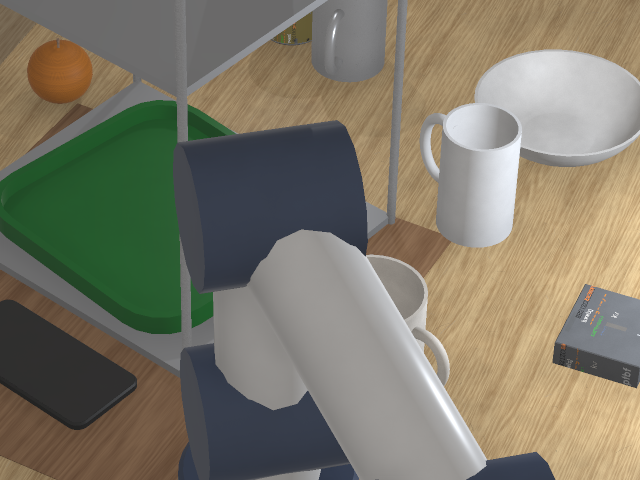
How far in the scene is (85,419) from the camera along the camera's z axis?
192.1 centimetres

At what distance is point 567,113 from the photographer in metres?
2.26

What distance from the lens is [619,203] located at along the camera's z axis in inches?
85.12

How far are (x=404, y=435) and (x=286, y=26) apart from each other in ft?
1.30

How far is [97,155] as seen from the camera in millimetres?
2180

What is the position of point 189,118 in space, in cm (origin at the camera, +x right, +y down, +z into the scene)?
(-12.3, -11.5, 221.3)

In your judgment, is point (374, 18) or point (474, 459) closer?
point (474, 459)

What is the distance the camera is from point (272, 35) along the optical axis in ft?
6.03

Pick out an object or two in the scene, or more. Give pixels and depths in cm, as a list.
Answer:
- bowl (566,105): 226.5 cm
- mug (474,172): 205.3 cm

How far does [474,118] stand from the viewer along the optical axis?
6.881 feet

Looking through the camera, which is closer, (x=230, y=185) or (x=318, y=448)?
(x=230, y=185)

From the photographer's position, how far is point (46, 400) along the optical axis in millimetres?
1936

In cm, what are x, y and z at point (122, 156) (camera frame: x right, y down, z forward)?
(-18.4, -7.8, 218.0)

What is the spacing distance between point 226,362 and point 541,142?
0.59 meters

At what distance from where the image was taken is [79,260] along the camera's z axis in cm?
206.7

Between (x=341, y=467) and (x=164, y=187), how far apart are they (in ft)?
1.34

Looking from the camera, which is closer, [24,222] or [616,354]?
[616,354]

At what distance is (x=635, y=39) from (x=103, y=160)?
0.57 m
